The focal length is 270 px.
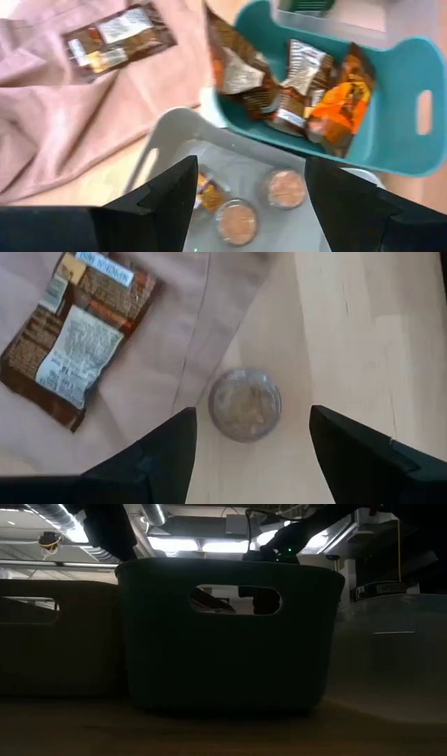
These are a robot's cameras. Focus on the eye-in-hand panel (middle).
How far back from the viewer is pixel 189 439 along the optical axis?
9.2 centimetres

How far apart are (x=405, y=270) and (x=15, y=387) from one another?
0.959ft

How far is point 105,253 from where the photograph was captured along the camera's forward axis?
0.596 ft

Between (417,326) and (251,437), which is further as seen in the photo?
(417,326)

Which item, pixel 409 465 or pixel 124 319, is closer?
pixel 409 465

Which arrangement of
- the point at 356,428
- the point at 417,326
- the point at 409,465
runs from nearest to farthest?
the point at 409,465 < the point at 356,428 < the point at 417,326

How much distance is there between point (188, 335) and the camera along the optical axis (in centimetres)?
19.3

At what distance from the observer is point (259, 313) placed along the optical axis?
0.19 m

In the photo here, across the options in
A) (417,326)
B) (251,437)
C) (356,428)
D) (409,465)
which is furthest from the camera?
(417,326)

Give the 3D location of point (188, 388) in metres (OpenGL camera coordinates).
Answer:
(-0.025, -0.008, -0.194)

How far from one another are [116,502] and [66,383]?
0.17m

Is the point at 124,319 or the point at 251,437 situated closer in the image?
the point at 251,437

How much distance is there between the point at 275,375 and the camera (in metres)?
0.19

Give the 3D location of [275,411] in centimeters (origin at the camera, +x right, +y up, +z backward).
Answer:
(2.7, -1.7, -13.8)

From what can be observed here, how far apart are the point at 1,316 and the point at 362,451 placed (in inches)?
9.77

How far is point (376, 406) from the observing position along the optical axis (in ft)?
0.62

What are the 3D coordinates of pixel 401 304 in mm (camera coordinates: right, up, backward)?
(125, 52, -186)

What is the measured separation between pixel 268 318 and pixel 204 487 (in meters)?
0.13

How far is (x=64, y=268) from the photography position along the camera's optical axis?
186 mm

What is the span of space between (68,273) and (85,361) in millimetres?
61

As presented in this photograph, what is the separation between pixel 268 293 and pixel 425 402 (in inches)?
5.28

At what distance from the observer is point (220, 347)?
193 millimetres

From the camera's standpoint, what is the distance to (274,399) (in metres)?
0.14
